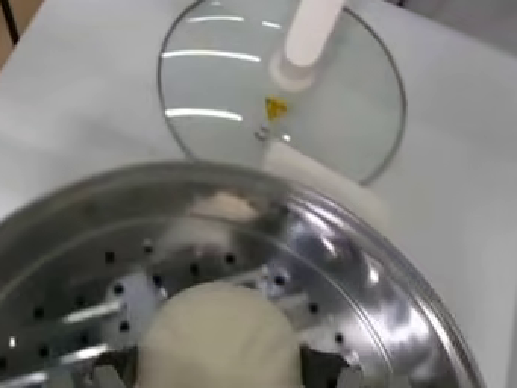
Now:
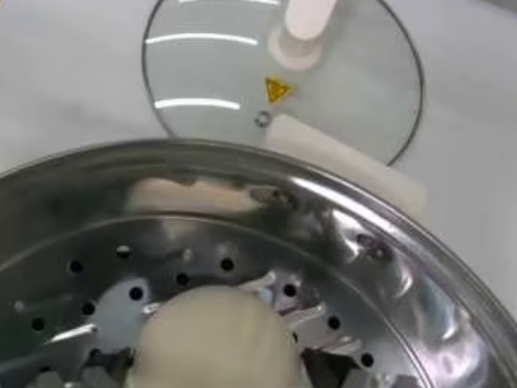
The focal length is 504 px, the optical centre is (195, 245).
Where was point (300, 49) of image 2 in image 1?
[298, 73]
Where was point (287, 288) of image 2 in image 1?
[278, 279]
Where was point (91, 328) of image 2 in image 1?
[122, 304]
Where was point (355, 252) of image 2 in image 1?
[334, 254]
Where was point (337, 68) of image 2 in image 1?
[329, 90]
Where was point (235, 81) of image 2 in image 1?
[239, 98]
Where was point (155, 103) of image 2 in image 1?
[166, 111]
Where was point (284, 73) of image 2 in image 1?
[282, 94]
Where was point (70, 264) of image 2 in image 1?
[104, 253]
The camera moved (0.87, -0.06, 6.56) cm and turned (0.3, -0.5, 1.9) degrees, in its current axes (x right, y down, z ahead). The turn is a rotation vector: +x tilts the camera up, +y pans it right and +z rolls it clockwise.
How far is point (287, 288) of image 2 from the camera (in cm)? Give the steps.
Match in image 1: (278, 279)
Lens distortion: small
Without the rotation = (278, 279) rotated by (-0.3, 0.5, -1.9) degrees = (284, 279)
Disparity in y = 279 - 288 = -9 px, too small to triangulate
Estimated depth ≈ 25.9 cm
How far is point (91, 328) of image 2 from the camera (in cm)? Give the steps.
Match in image 1: (122, 304)
Lens distortion: small
Without the rotation = (122, 304) rotated by (-0.3, 0.5, -1.9) degrees = (128, 309)
Disparity in x = 128 - 91 = 37 px
Pixels from centre = 128 - 195 = -67 px
Depth = (focal length × move right - pixels from centre × move ahead) / disparity = (504 × 0.87 - (-67) × 6.56) / 37 = (438.48 - (-439.52)) / 37 = 878 / 37 = 23.7 cm
